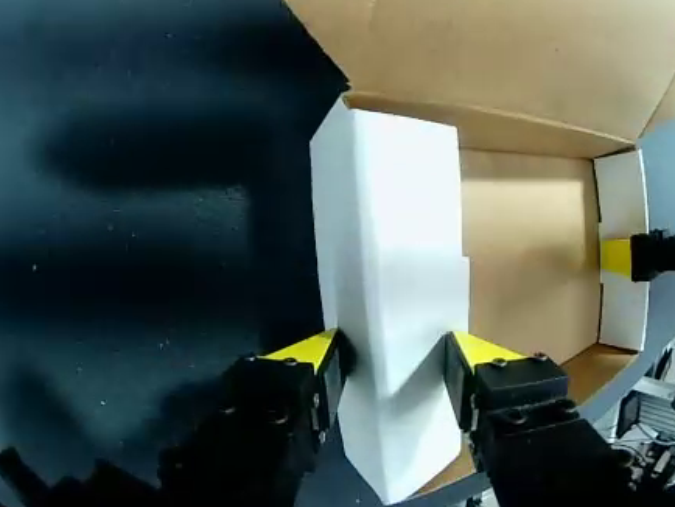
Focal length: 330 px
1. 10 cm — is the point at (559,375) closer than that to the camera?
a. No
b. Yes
b.
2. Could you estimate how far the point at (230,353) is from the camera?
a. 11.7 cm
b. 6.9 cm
a.
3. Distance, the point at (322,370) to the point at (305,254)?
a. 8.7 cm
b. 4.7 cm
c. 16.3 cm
b.
